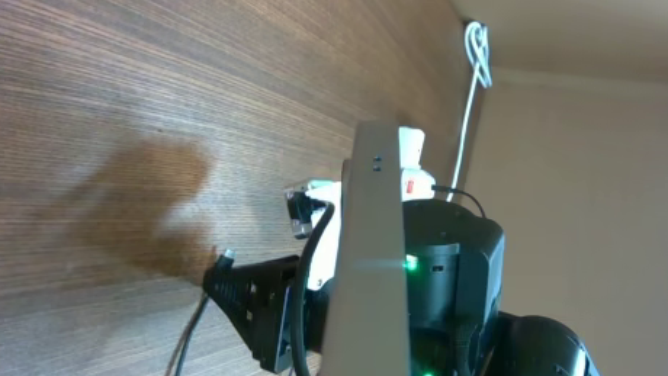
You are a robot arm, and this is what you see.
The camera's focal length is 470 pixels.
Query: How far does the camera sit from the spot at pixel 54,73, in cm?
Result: The spot at pixel 54,73 is at a depth of 26.5 cm.
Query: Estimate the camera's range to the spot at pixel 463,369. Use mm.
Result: The distance between the lens and the spot at pixel 463,369 is 254 mm.
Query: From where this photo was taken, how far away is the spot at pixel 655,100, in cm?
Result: The distance from the camera to the spot at pixel 655,100 is 84.4 cm.
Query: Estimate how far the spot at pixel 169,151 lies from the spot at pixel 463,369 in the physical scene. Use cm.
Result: The real-world distance between the spot at pixel 463,369 and the spot at pixel 169,151 is approximately 23.9 cm.
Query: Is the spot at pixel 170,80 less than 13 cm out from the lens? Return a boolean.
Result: False
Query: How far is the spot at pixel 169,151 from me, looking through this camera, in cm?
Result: The spot at pixel 169,151 has a depth from the camera of 33.6 cm.
